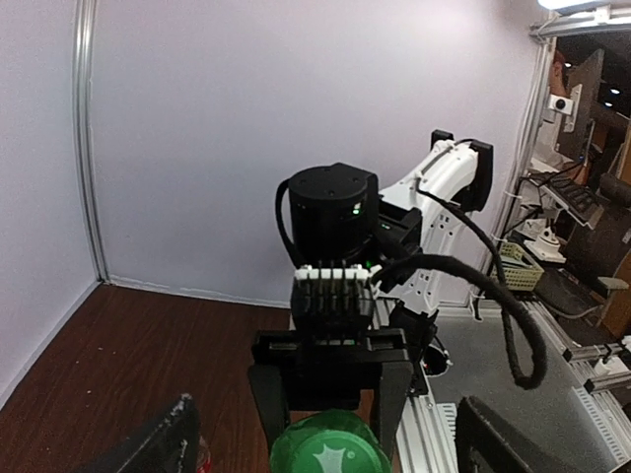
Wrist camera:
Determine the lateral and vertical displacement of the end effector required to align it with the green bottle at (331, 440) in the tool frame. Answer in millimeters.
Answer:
2mm right / 37mm down
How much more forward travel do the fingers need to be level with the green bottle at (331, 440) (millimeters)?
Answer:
~15mm
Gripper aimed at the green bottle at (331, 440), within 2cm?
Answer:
nope
